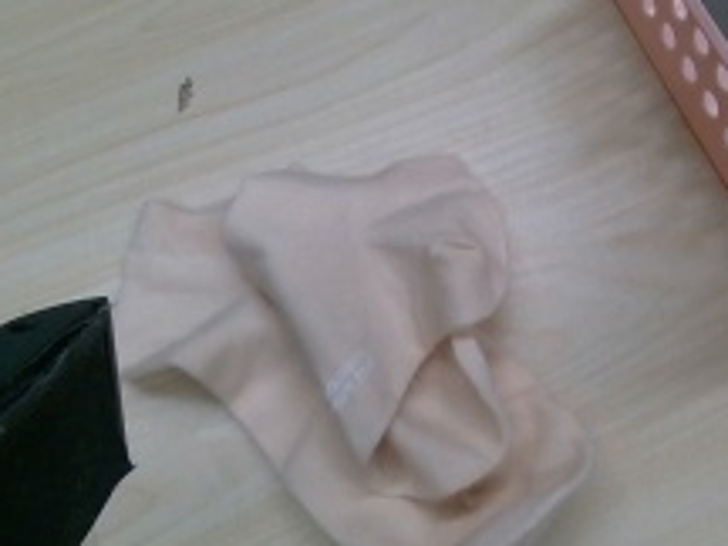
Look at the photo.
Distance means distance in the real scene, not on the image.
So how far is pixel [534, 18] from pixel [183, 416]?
20 centimetres
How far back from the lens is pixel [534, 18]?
29 centimetres
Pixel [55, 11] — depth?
32 centimetres
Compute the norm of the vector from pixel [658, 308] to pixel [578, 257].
3 centimetres
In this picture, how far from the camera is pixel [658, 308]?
24 centimetres
